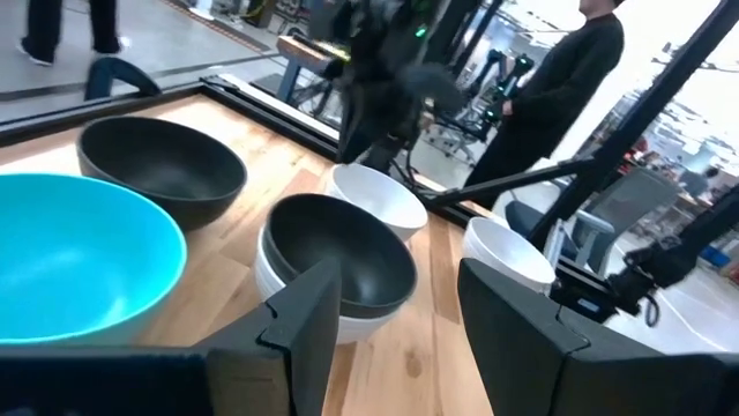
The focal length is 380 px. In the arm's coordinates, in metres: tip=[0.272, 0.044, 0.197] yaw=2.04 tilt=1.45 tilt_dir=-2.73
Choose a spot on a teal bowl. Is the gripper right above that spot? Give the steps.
Teal bowl: at (94, 247)
Going straight down, the gripper lands: below the image
Error right in the image: about -0.171 m
Error up in the image: about 0.163 m
Image right, in the arm's axes = (cos(yaw), sin(yaw)) = (cos(2.04), sin(2.04)) = (-0.452, 0.892)
Image up, in the arm's axes = (-sin(yaw), cos(yaw)) = (-0.892, -0.452)
Move = error right * image right + error up * image up = -0.171 * (-0.452, 0.892) + 0.163 * (-0.892, -0.452) = (-0.068, -0.226) m
Target = tip + move = (0.272, 0.044) + (-0.068, -0.226) = (0.204, -0.182) m
Distance to move = sqrt((-0.068)^2 + (-0.226)^2) = 0.236 m
Lined up (within 0.02 m)? 0.236 >= 0.02, so no
